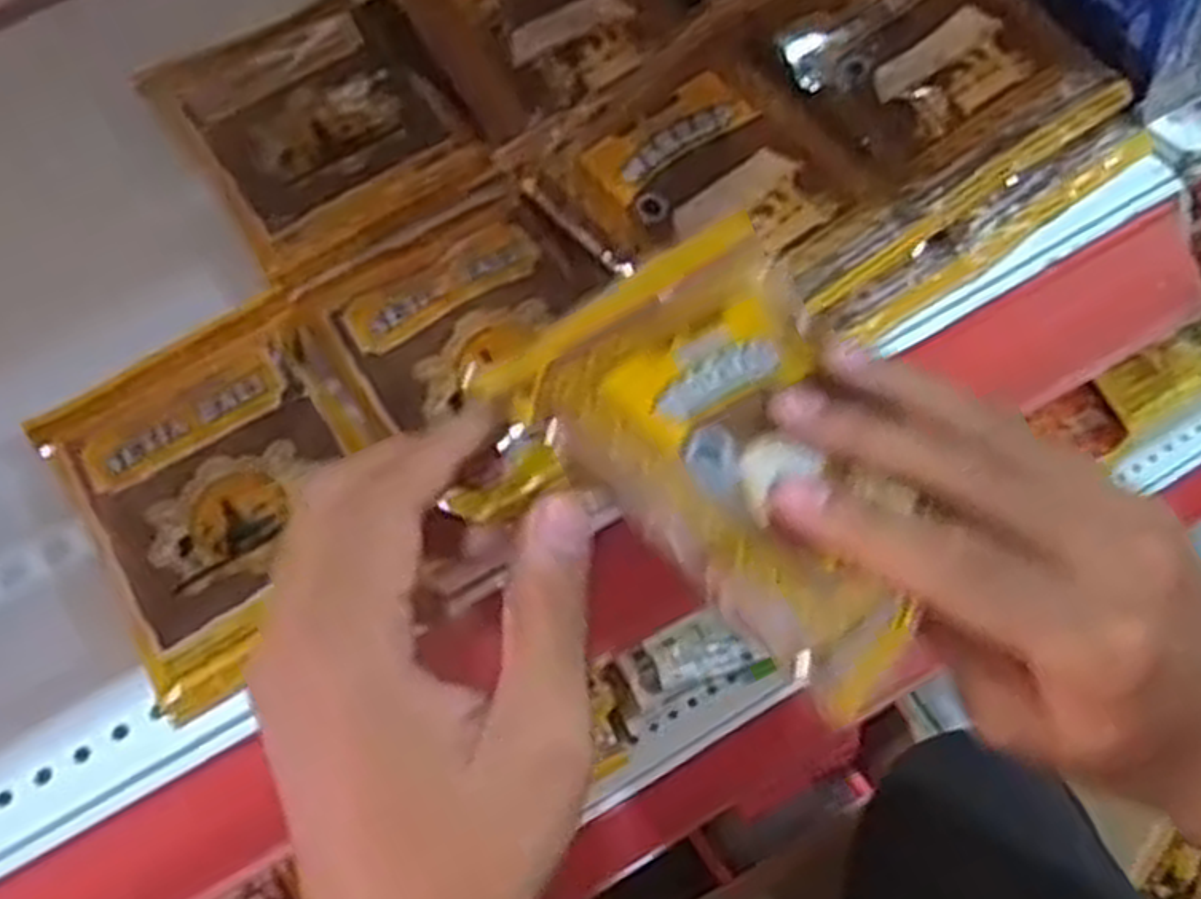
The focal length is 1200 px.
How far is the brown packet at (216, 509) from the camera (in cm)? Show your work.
Edge pixels: (71, 400), (233, 697)
Physical size ≈ 11.0 cm
Size in pixels = √((233 - 71)² + (697 - 400)²) = 338 px
Depth = focal length × physical size / size in pixels = 1200 × 11.0 / 338 = 39.1 cm
